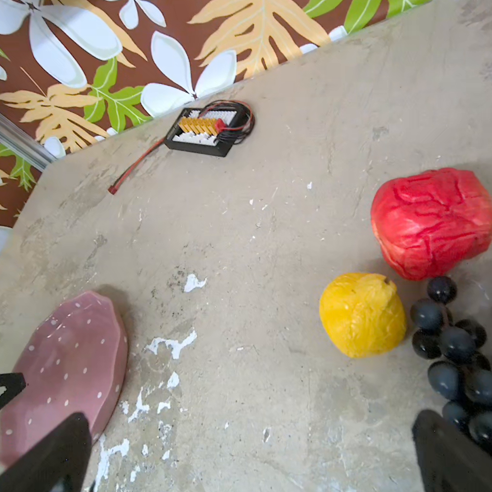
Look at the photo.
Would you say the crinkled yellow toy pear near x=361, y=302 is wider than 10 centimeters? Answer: No
